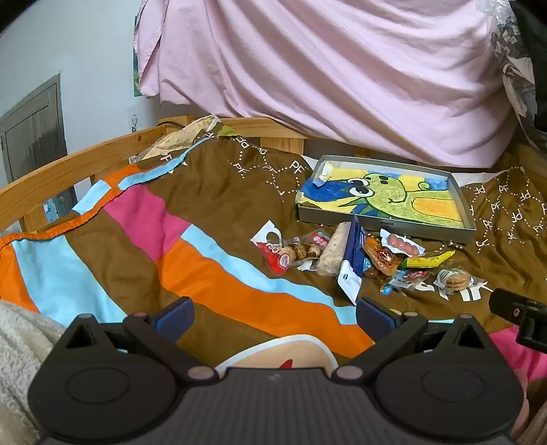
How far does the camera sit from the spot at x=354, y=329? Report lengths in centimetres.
24.4
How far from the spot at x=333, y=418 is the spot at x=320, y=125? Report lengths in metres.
0.644
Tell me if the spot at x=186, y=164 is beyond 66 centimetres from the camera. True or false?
False.
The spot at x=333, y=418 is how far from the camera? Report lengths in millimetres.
42
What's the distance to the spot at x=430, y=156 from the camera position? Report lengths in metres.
0.552
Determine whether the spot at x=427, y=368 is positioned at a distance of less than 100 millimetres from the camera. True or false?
True.
